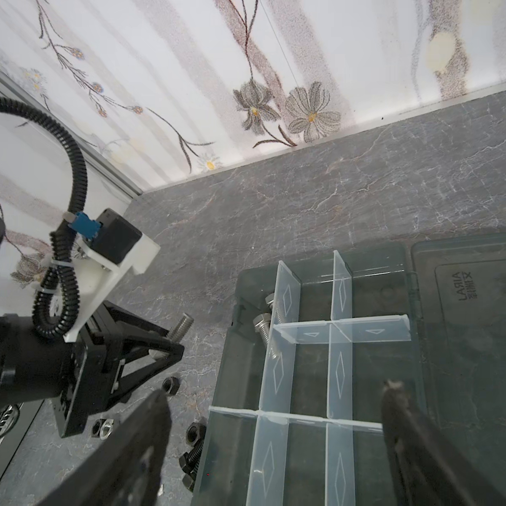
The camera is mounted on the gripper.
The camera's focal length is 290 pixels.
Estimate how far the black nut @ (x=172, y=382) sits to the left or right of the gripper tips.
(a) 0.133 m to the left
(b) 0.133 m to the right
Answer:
(a) 0.133 m to the left
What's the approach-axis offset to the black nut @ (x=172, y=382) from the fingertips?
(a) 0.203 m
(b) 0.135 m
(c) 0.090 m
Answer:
(a) 0.203 m
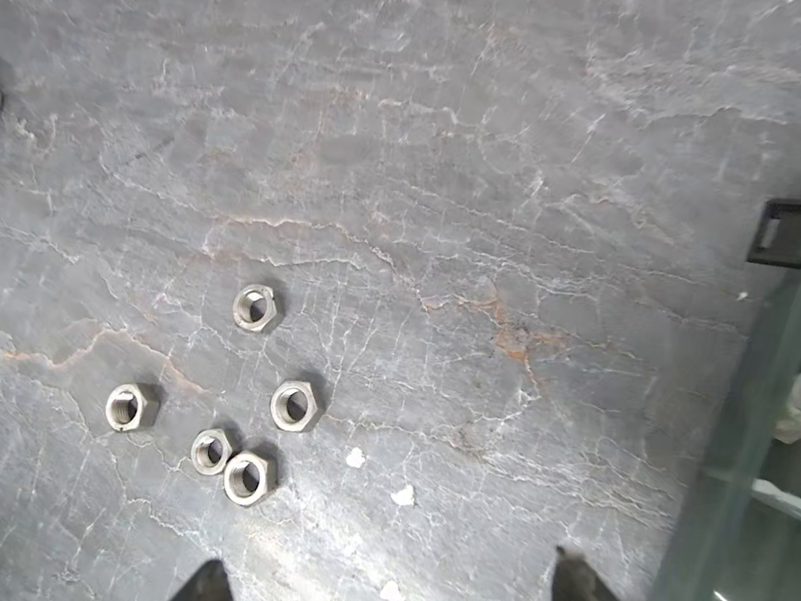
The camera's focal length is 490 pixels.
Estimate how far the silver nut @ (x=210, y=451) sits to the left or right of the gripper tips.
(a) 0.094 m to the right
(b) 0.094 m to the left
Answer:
(b) 0.094 m to the left
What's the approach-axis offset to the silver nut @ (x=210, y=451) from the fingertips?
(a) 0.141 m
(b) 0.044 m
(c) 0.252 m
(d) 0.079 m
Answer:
(a) 0.141 m
